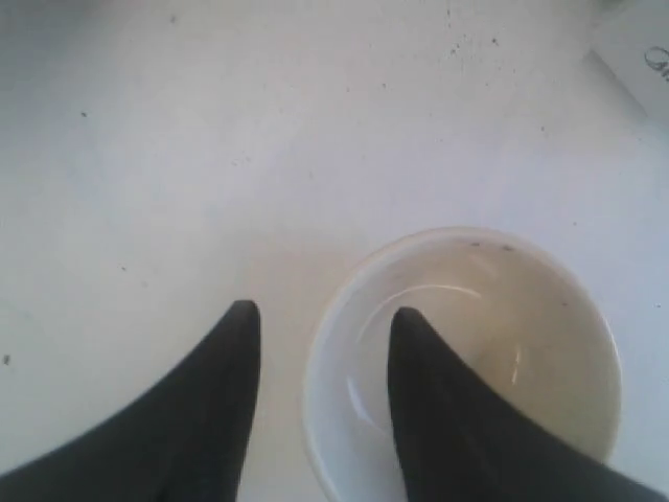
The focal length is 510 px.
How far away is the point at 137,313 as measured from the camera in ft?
0.800

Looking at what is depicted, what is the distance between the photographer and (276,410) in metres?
0.245

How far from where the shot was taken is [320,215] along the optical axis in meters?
0.252

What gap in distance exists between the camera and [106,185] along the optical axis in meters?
0.246

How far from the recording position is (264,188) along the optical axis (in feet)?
0.823

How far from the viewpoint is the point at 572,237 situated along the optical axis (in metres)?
0.257

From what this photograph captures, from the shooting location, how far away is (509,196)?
257 mm

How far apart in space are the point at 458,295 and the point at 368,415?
68mm

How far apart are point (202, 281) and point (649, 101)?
0.224 metres

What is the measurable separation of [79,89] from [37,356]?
12.6 cm

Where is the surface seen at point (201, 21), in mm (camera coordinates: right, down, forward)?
(-64, -102, 253)

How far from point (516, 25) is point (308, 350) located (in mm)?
191

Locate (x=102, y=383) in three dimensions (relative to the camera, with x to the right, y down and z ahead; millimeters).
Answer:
(-106, 71, 240)

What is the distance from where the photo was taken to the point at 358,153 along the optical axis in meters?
0.254

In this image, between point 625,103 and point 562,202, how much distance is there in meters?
0.061

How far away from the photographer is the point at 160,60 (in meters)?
0.251

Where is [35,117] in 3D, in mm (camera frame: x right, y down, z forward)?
(-141, -53, 246)

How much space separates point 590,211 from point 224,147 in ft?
0.602
